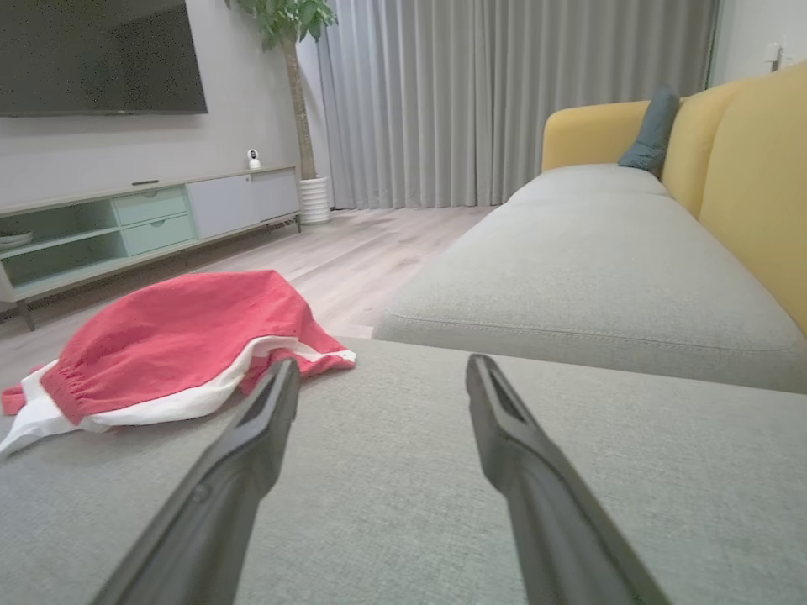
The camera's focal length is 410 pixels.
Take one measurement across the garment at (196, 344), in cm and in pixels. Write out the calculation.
True size: about 32.6 cm
Opposite edges: (2, 406), (310, 308)
Apparent size = sqrt((310 - 2)^2 + (406 - 308)^2) = 323 px
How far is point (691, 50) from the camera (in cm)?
265.4
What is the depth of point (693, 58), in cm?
266.7
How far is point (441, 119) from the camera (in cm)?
353.9
